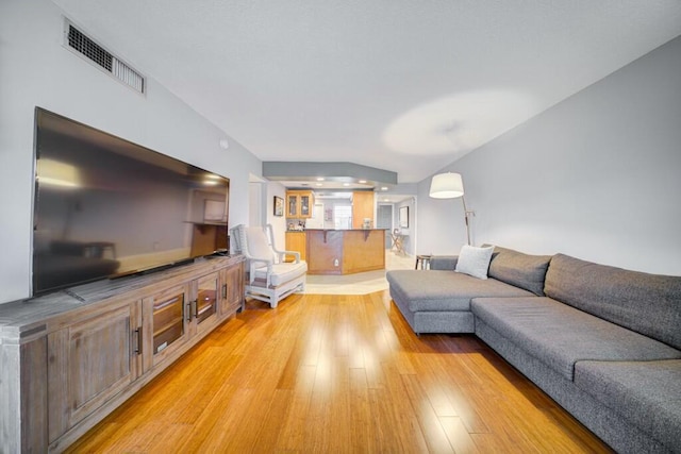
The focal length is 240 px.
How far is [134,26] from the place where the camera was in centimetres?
150

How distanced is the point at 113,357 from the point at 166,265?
730 millimetres

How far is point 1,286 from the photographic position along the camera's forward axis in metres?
1.13

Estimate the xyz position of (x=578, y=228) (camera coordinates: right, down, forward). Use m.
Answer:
(2.22, 0.01, 2.24)

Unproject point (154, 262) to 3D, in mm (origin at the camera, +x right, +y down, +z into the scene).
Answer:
(-1388, 262, 1792)

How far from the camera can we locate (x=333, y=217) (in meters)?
10.0

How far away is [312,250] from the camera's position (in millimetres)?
5523

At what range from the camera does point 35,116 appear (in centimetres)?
108

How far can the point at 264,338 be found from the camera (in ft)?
7.66

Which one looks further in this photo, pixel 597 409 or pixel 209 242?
pixel 209 242

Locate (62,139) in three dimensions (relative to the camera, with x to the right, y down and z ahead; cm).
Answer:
(-138, -43, 119)

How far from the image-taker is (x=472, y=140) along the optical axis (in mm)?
3555

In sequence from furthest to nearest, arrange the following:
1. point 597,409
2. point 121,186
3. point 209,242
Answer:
point 209,242 → point 121,186 → point 597,409

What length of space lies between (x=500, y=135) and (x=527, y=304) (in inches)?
93.9

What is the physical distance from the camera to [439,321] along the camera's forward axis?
2.35 meters

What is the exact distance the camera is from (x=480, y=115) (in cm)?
272

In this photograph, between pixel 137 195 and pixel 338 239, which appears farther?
pixel 338 239

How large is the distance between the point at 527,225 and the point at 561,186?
1.95 ft

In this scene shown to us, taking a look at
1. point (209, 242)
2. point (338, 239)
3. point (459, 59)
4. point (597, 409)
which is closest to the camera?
point (597, 409)

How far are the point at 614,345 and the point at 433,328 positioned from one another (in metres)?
1.23

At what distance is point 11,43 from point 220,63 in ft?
3.36

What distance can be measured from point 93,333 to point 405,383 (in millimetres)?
1877
